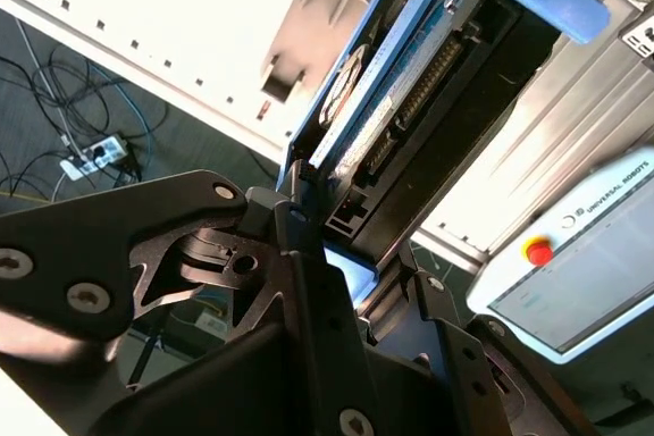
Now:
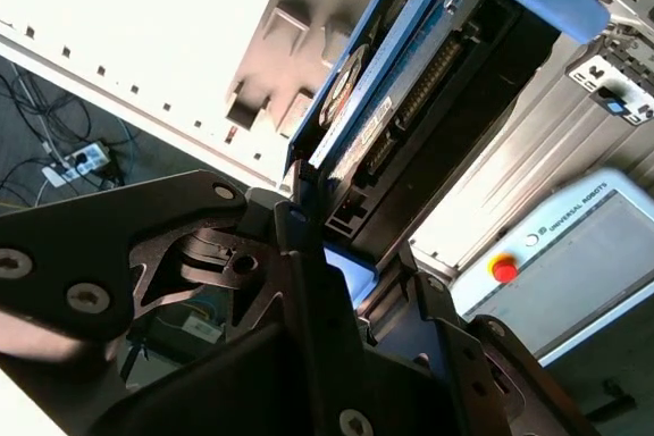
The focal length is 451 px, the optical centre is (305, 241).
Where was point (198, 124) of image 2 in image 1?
[230, 100]
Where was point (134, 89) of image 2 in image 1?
[167, 63]
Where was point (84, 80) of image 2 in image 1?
[117, 53]
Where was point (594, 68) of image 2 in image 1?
[650, 30]
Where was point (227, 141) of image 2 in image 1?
[259, 118]
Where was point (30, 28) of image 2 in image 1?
[65, 1]
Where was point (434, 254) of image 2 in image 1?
[464, 238]
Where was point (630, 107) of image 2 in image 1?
out of view
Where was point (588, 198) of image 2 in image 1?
[629, 177]
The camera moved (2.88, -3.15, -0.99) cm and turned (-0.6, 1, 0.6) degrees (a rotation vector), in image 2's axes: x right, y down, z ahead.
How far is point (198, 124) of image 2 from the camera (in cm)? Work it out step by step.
Same point in image 1: (230, 100)
Lens distortion: small
Corrected for the turn = (230, 100) rotated by (0.6, -1, -0.6) degrees = (220, 95)
Disparity in y = 95 − 124 = -29 px
Pixels from centre = 95 − 241 = -146 px
Depth = (focal length × move down − pixels from centre × move ahead) ÷ disparity = (451 × (-3.15) − (-146) × (-0.99)) ÷ (-29) = (-1420.65 − 144.54) ÷ (-29) = -1565.19 ÷ (-29) = 54.0 cm
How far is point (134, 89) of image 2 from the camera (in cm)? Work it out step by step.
Same point in image 1: (167, 63)
Lens distortion: small
Corrected for the turn = (167, 63) rotated by (0.6, -1, -0.6) degrees = (156, 58)
Disparity in y = 58 − 89 = -31 px
Pixels from centre = 58 − 241 = -183 px
Depth = (focal length × move down − pixels from centre × move ahead) ÷ disparity = (451 × (-3.15) − (-183) × (-0.99)) ÷ (-31) = (-1420.65 − 181.17) ÷ (-31) = -1601.82 ÷ (-31) = 51.7 cm
